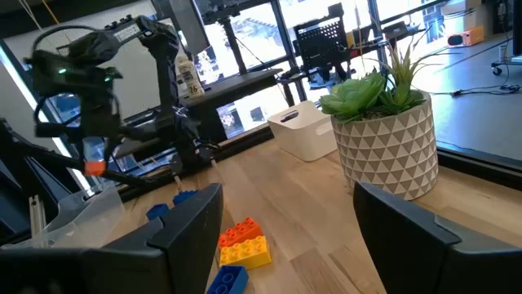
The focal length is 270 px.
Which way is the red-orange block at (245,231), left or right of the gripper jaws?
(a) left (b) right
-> (a) left
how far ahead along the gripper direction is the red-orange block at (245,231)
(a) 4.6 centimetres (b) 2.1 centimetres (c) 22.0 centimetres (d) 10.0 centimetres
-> (c) 22.0 centimetres
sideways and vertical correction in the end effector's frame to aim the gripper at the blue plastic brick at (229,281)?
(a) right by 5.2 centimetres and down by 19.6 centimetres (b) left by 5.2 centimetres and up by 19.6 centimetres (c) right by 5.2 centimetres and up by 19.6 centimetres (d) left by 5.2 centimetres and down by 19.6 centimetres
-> (d) left by 5.2 centimetres and down by 19.6 centimetres
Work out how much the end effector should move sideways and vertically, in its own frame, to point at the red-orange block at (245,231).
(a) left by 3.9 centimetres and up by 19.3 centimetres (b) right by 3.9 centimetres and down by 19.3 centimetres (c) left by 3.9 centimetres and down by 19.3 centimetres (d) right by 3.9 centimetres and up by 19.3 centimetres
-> (c) left by 3.9 centimetres and down by 19.3 centimetres
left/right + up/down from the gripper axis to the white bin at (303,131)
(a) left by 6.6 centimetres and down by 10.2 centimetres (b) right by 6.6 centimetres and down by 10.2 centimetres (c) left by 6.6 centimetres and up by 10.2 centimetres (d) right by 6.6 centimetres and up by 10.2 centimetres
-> (b) right by 6.6 centimetres and down by 10.2 centimetres
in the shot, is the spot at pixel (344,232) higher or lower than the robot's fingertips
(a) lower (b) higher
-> (a) lower
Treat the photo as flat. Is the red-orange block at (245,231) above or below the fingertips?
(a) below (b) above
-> (a) below
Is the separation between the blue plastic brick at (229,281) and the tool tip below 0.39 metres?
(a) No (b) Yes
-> (b) Yes
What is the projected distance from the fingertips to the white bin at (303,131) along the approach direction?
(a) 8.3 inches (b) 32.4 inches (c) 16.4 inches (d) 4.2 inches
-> (c) 16.4 inches
